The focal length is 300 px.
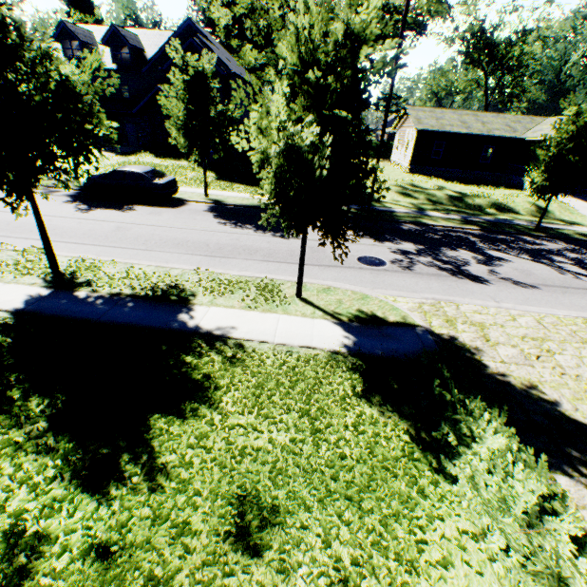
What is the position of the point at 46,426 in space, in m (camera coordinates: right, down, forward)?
(-3.46, 1.86, 4.29)

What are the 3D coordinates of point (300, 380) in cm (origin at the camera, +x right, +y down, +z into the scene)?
(13, 158, 555)

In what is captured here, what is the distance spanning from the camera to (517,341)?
7362mm

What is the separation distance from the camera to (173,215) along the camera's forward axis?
14879 mm

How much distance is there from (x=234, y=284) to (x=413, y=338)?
500cm

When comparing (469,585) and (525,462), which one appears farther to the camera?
(525,462)

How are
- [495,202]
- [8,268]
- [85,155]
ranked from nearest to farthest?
[85,155] → [8,268] → [495,202]

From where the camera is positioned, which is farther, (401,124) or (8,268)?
(401,124)

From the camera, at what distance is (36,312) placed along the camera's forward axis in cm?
695

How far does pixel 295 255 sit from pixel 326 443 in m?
7.89

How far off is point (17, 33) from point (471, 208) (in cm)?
2405

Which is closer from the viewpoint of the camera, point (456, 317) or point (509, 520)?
point (509, 520)

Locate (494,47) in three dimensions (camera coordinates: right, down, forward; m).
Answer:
(30.09, -36.97, 45.04)

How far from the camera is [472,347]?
7.05 m

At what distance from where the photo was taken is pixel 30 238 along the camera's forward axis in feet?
35.9

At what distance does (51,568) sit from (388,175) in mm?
32478

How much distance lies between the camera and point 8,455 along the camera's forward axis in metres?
3.79

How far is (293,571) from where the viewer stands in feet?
9.50

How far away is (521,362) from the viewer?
671 cm

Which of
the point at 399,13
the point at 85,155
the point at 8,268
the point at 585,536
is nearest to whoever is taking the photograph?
the point at 585,536

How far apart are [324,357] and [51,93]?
27.9 feet

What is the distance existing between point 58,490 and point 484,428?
5471 millimetres

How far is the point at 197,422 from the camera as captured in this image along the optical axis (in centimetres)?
450
